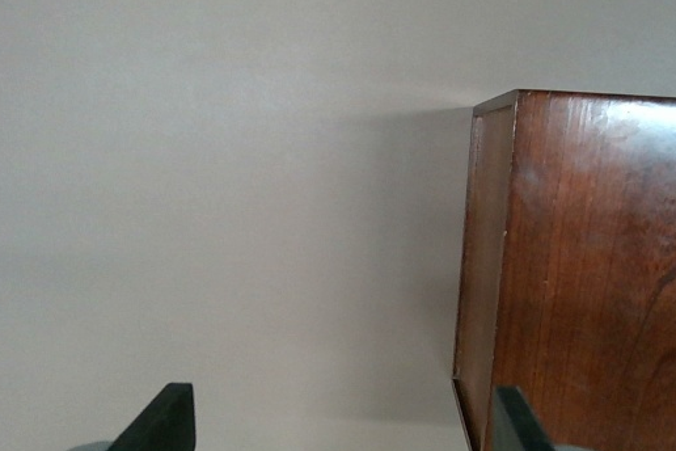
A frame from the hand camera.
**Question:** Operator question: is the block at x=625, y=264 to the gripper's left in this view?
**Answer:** No

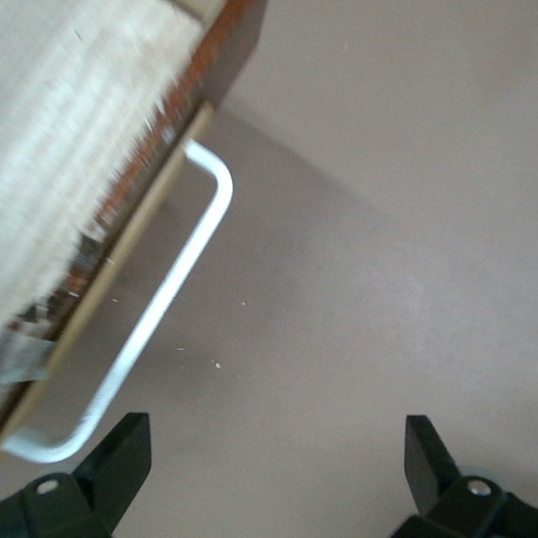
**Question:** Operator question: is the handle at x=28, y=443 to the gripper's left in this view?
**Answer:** Yes

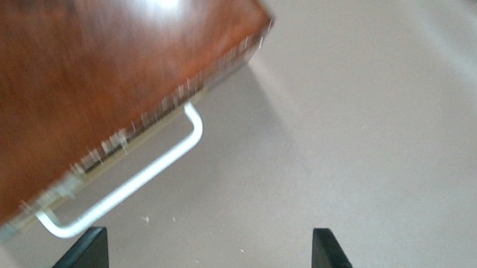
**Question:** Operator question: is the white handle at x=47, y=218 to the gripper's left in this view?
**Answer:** Yes

